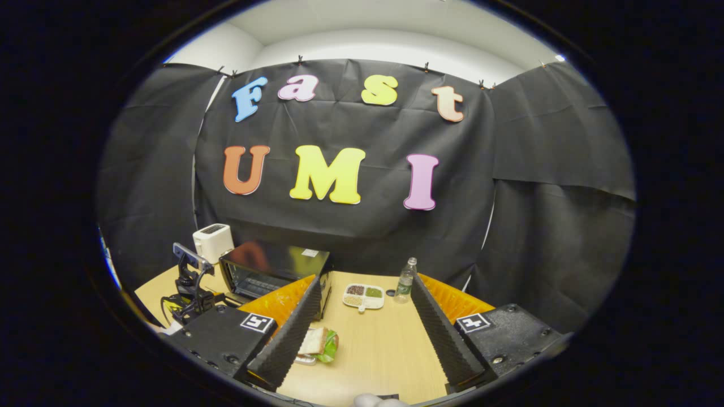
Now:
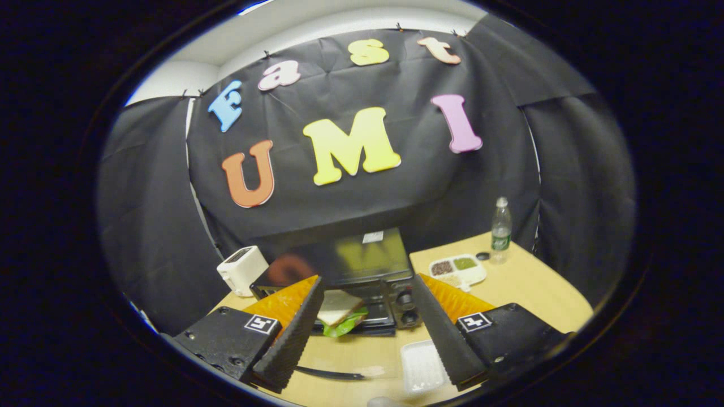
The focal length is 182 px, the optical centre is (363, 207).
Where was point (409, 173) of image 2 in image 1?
[362, 212]
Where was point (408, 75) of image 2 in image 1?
[402, 125]
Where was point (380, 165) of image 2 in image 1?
[343, 199]
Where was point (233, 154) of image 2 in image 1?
[237, 145]
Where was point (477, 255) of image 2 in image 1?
[388, 291]
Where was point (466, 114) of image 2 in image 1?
[433, 177]
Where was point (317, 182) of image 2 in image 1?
[291, 195]
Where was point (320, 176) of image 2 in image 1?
[296, 191]
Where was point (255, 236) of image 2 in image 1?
[230, 217]
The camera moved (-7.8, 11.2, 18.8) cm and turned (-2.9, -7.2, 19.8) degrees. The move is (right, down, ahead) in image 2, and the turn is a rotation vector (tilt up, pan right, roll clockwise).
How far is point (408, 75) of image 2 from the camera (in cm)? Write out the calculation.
In image 1: (402, 125)
Lens distortion: too large to triangulate
Depth by eye ≈ 59.1 cm
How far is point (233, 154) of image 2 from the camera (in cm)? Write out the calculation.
In image 1: (237, 145)
Lens distortion: too large to triangulate
Depth by eye ≈ 71.8 cm
